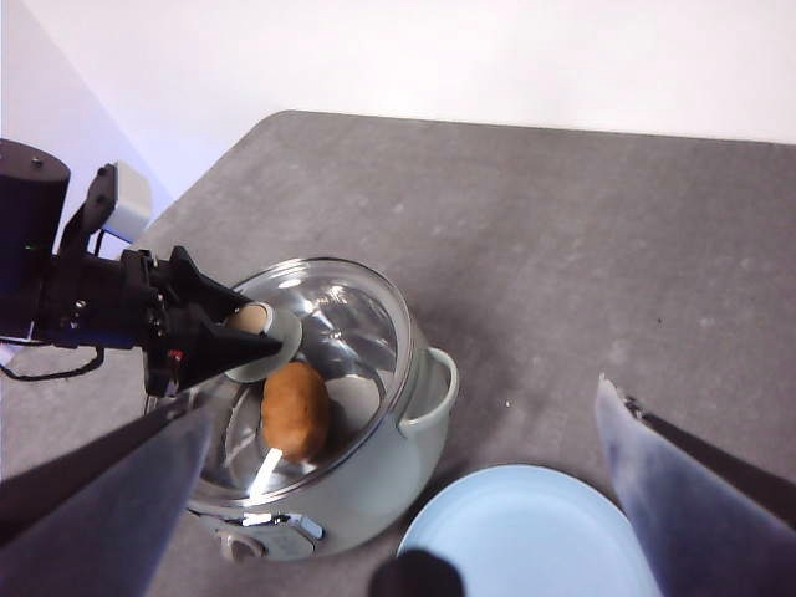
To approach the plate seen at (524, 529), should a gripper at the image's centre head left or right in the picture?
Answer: right
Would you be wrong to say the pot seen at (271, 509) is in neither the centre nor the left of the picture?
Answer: yes
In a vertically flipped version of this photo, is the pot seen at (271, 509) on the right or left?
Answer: left
